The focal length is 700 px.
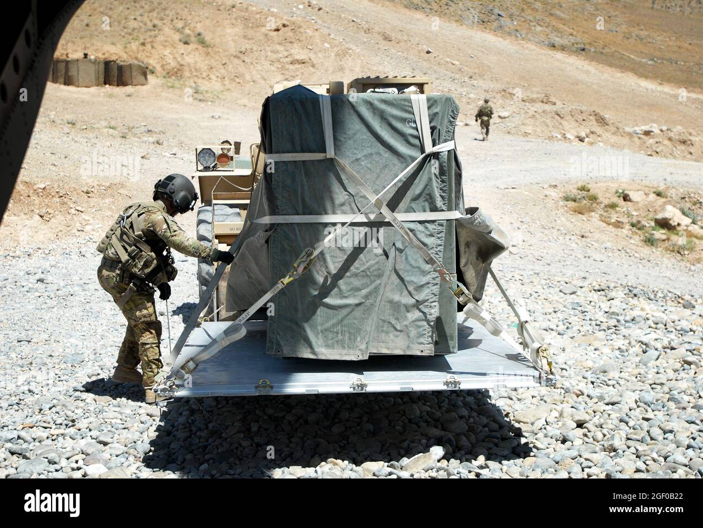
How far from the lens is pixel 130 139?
21.2 metres

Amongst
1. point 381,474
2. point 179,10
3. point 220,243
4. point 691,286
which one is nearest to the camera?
point 381,474

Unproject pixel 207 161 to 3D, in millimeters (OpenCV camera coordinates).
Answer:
(-1788, -1268, 8779)

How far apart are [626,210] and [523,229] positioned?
11.2ft

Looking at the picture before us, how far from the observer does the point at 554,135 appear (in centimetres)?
2574

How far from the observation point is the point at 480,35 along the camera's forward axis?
40040 millimetres

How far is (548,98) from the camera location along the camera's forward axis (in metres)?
29.7

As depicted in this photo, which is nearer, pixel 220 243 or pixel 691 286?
pixel 220 243

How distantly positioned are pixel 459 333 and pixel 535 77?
99.4 feet

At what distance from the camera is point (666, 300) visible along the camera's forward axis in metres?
9.78

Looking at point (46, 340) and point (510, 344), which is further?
point (46, 340)

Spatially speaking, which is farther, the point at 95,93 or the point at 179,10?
the point at 179,10

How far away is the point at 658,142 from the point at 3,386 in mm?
25695

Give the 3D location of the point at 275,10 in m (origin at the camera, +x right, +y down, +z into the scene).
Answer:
(-3.85, -12.90, 35.95)

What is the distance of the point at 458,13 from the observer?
1707 inches

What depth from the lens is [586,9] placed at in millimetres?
52071

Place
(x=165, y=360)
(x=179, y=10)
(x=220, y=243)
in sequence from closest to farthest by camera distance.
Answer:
(x=165, y=360)
(x=220, y=243)
(x=179, y=10)

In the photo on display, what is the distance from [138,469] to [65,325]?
3.61m

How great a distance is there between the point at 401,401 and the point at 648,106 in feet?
99.4

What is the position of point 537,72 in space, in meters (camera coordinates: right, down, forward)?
(9.11, -9.38, 34.50)

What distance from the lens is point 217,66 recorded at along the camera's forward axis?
103 ft

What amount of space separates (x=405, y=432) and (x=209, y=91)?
2613 centimetres

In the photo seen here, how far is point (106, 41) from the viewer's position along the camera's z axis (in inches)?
1234
